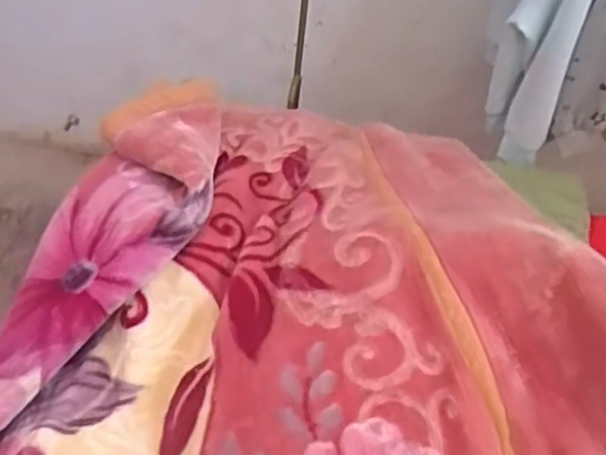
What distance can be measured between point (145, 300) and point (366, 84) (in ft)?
3.59

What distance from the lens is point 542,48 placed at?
4.627 feet

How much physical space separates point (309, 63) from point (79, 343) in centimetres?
115.2

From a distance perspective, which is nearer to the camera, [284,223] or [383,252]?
[383,252]

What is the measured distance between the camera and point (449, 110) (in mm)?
1891

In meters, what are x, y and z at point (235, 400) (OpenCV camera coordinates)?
(-0.092, 0.226, 0.884)

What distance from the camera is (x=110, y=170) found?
1.12 meters

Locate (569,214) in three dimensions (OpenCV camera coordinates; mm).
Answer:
(511, -30, 1380)

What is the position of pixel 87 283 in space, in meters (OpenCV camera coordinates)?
(-0.333, 0.086, 0.986)

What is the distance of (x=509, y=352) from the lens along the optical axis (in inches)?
34.30

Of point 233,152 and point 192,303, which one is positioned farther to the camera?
point 233,152

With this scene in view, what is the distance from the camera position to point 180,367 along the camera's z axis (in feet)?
3.31

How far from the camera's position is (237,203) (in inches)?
45.77

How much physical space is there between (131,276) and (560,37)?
0.97 m

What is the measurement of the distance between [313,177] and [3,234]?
45.09 inches

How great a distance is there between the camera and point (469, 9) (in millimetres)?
1763

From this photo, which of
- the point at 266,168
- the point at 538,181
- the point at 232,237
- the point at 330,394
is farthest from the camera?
the point at 538,181

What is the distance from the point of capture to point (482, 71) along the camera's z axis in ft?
6.04

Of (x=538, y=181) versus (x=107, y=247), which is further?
(x=538, y=181)

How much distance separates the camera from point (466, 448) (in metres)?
0.78

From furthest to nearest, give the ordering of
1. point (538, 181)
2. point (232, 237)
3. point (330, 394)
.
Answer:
point (538, 181), point (232, 237), point (330, 394)

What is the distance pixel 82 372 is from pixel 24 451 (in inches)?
5.46

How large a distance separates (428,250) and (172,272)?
0.40 m
